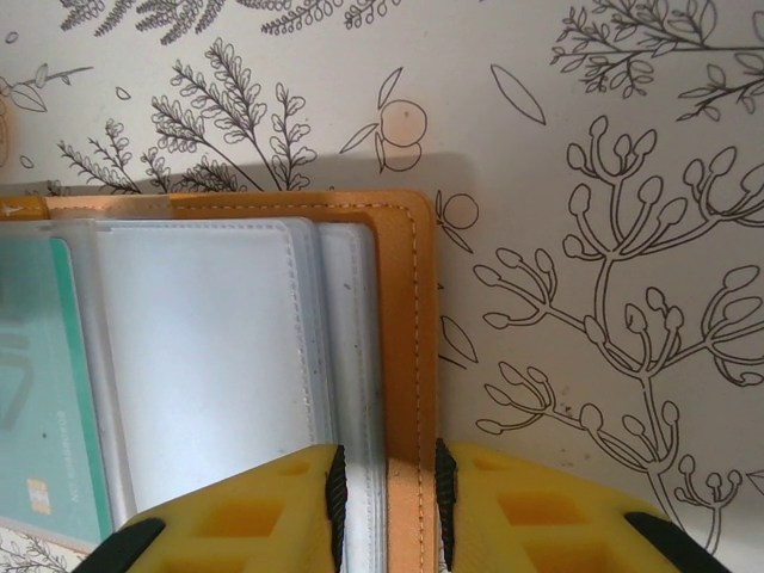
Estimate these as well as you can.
wrist camera vertical offset from the gripper axis to the teal credit card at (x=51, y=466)
Use inches. Count down as positive.

1.1

what sideways move puts the gripper in line with the teal credit card? Use inches. Positive means right.

-3.7

Tell me the along-axis distance from the gripper's tips to the teal credit card. Use inches.

1.0

